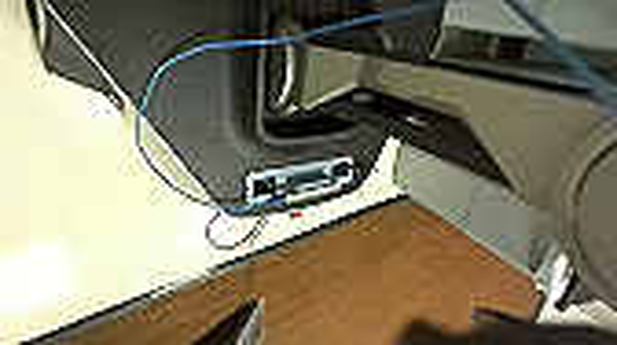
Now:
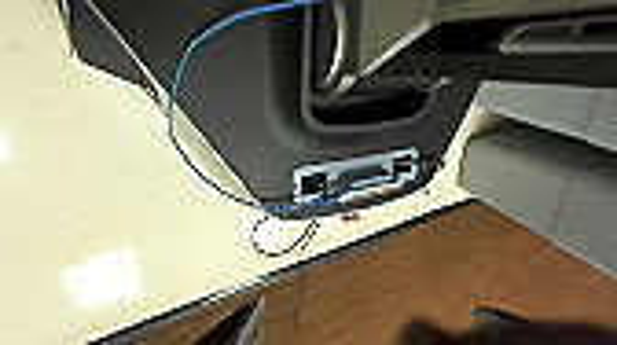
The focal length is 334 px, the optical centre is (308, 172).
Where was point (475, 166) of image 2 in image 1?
[407, 167]
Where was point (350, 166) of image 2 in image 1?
[296, 172]
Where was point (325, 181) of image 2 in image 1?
[274, 184]
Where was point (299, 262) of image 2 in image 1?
[247, 254]
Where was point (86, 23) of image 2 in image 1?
[62, 45]
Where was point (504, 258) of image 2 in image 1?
[431, 247]
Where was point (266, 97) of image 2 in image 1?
[224, 113]
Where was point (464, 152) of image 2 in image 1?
[398, 154]
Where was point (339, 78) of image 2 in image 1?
[288, 104]
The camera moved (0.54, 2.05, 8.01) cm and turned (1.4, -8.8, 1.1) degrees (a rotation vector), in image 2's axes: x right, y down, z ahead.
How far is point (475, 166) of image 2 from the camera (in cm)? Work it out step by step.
Same point in image 1: (407, 167)
Lens distortion: small
Without the rotation = (407, 167) rotated by (-1.4, 8.8, -1.1) degrees = (466, 173)
Disparity in x = 466 - 475 = -9 px, too small to triangulate
Depth by eye ≈ 111.5 cm
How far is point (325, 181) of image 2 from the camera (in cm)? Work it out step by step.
Same point in image 1: (274, 184)
Lens distortion: small
Without the rotation = (274, 184) rotated by (-1.4, 8.8, -1.1) degrees = (326, 192)
Disparity in y = 192 - 181 = 11 px
Pixels from centre = 192 - 172 = 20 px
Depth = (focal length · move down - pixels from centre · move ahead) / disparity = (334 · 2.05 - 20 · 8.01) / 11 = (684.7 - 160.2) / 11 = 524.5 / 11 = 47.7 cm
